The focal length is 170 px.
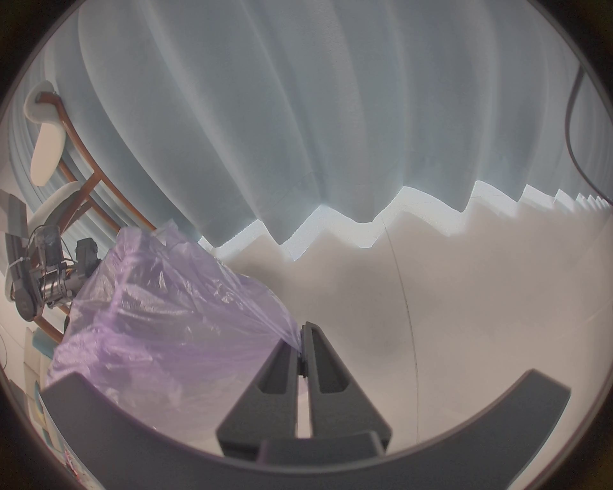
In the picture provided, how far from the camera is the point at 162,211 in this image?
36.8 centimetres

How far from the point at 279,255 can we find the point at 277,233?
0.060m

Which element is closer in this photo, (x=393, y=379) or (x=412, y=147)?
(x=393, y=379)

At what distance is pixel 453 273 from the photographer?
223 mm

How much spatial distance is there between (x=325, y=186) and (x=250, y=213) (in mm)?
218

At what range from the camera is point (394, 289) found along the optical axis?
9.81 inches

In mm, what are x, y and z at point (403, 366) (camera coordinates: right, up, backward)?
(131, -163, -174)

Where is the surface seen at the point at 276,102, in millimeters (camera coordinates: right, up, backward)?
(-47, 228, -212)

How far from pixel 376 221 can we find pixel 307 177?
0.178 meters

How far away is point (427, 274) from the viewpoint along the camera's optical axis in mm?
242

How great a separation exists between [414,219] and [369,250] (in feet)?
0.435

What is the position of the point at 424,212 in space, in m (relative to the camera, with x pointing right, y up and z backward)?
(0.266, 0.075, -0.322)

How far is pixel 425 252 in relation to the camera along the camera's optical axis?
26.8cm

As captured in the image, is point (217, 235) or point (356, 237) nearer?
point (356, 237)

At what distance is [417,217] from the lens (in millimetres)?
323

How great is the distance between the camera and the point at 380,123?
0.194 metres

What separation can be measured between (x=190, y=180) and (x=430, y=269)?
50.2 cm

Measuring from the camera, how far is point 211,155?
0.960ft

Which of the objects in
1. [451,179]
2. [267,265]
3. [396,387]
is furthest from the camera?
[267,265]

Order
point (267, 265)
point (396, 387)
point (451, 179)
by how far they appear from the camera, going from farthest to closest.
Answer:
point (267, 265) → point (451, 179) → point (396, 387)

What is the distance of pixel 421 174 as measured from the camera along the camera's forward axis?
281 mm

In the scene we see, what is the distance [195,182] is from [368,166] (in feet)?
1.131
